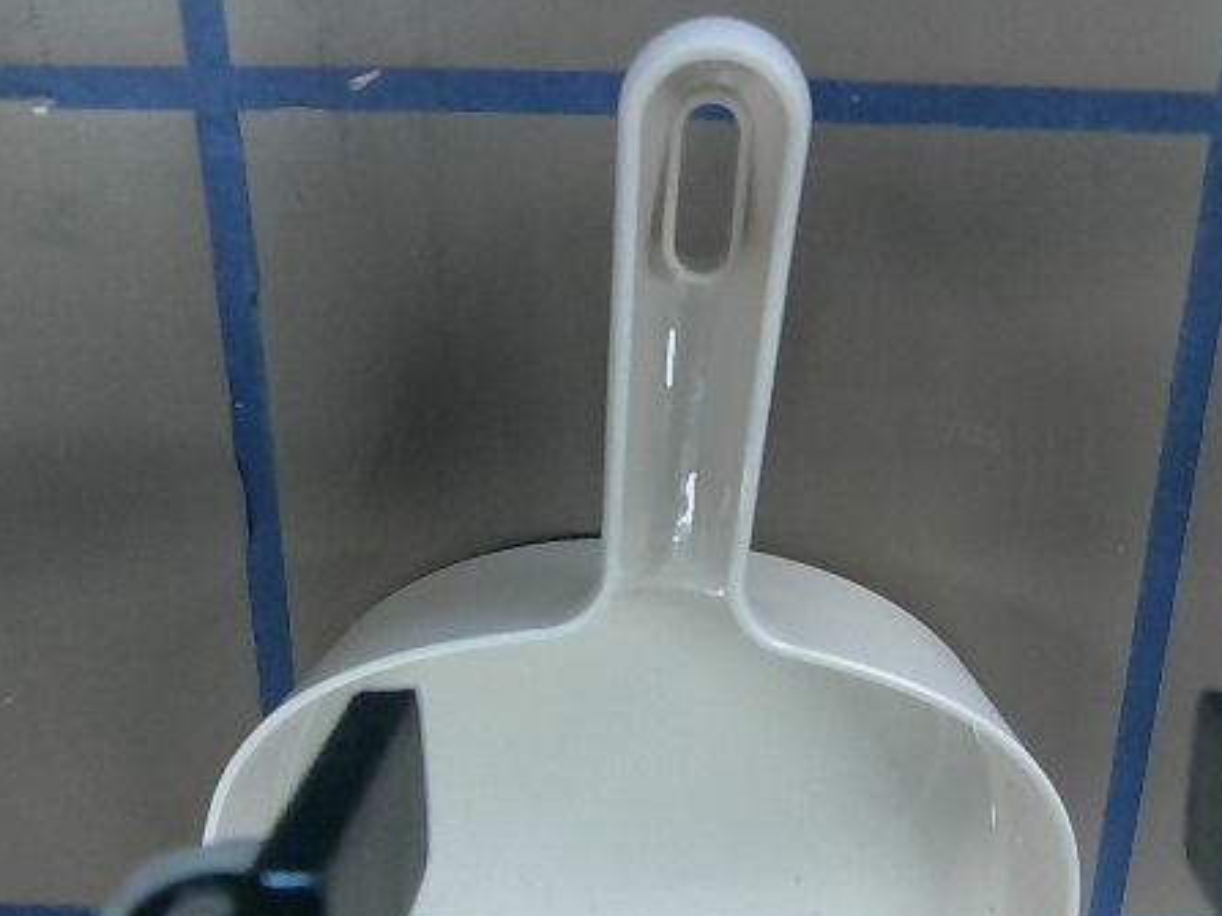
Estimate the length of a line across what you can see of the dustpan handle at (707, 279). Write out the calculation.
True span ≈ 13.7 cm
Opposite edges: (696, 589), (717, 21)
Apparent span = √((717 - 696)² + (589 - 21)²) = 568 px
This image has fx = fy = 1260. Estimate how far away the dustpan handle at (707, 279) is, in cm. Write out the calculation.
Depth = focal length · true span / apparent span = 1260 · 13.7 / 568 = 30.4 cm
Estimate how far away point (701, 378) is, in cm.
30.9
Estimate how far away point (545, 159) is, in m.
0.294
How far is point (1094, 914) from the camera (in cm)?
35.7
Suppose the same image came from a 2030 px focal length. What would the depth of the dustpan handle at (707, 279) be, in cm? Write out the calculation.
Depth = focal length · true span / apparent span = 2030 · 13.7 / 568 = 49.0 cm
